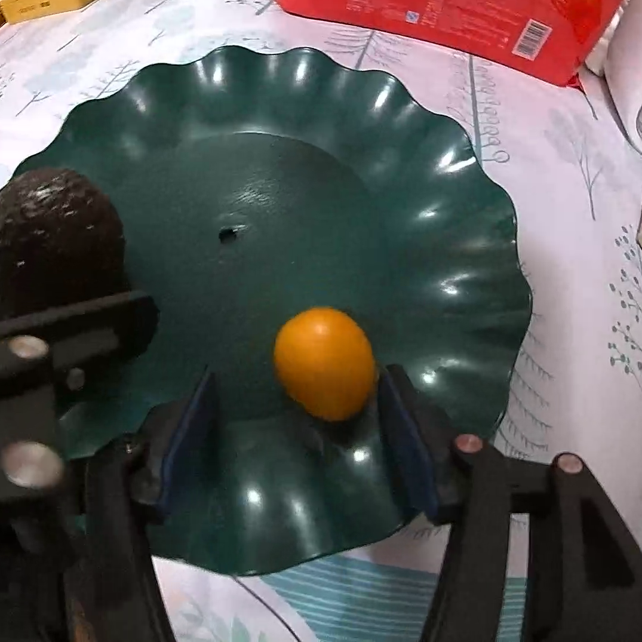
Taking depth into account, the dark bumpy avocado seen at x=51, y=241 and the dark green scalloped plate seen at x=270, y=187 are 9.8 cm apart.
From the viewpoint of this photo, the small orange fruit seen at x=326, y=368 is 10.6 cm away.
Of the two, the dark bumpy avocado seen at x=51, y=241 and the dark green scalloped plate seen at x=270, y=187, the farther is the dark green scalloped plate.
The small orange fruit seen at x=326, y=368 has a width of 3.1 cm.
